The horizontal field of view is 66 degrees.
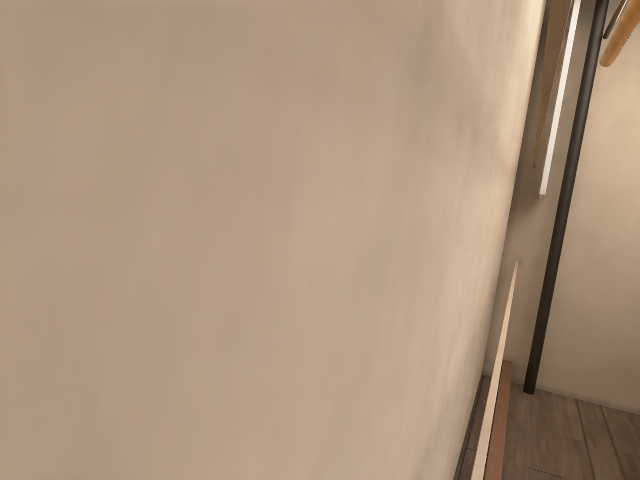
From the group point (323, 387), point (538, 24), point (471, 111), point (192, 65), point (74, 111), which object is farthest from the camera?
point (538, 24)

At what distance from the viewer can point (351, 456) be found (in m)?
0.406

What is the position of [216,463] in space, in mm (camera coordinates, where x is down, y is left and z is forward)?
(91, 42, 201)

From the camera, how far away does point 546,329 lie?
315.9 cm

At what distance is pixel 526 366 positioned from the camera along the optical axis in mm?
3225

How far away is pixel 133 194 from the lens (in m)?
0.134

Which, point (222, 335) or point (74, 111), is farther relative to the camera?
point (222, 335)

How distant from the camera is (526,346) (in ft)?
10.548

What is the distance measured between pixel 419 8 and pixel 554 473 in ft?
8.082

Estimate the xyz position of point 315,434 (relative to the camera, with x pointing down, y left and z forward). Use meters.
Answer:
(0.123, 0.003, 0.311)

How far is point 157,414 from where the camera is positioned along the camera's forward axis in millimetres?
160

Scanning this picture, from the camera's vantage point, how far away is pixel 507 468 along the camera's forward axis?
224.4 centimetres

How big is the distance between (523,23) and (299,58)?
4.940ft

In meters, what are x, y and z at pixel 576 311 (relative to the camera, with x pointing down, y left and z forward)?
(0.448, -1.608, 3.082)

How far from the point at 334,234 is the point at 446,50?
30.2 centimetres

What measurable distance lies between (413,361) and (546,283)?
2.717 metres

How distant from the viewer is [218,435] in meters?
0.199

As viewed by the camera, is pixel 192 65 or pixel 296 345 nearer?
pixel 192 65

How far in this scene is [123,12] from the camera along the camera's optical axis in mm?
121

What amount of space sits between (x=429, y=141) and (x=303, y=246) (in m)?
0.286

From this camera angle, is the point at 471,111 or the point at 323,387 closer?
the point at 323,387

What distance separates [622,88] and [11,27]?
344.6cm

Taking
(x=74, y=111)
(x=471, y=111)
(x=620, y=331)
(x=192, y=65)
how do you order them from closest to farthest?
(x=74, y=111) < (x=192, y=65) < (x=471, y=111) < (x=620, y=331)
